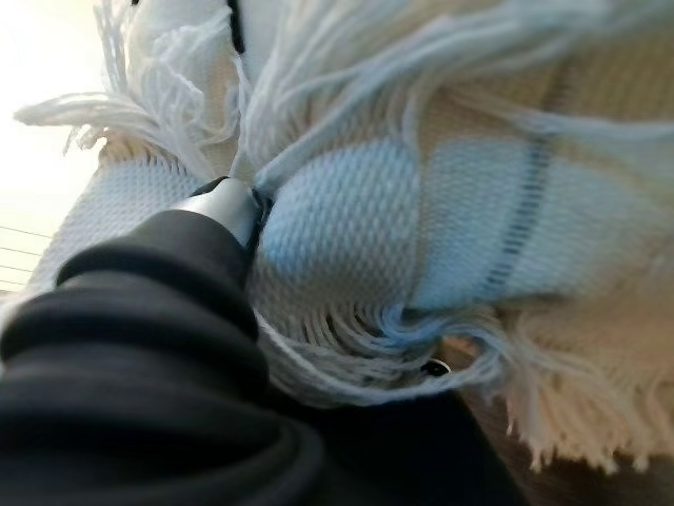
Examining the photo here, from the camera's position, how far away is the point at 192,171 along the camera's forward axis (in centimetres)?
11.1

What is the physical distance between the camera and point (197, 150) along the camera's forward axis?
0.365ft

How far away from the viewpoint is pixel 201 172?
0.111 m

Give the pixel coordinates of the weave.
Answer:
(348, 221)
